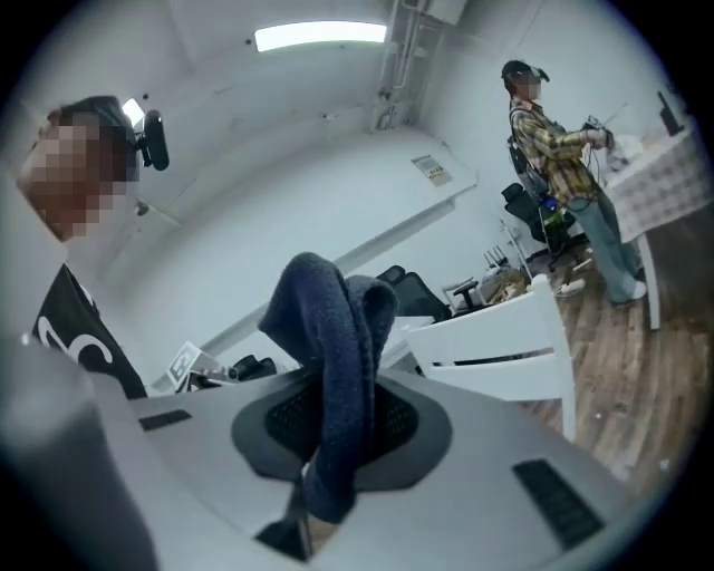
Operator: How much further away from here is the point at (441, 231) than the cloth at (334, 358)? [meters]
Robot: 1.81
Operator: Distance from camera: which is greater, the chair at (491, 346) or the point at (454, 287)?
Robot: point at (454, 287)
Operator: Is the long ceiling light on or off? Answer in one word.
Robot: On
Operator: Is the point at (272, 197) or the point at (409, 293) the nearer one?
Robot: point at (409, 293)
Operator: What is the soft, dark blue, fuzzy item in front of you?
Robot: A cloth or towel
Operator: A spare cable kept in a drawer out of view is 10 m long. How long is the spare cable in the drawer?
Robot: 10 m
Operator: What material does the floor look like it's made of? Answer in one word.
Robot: Wood
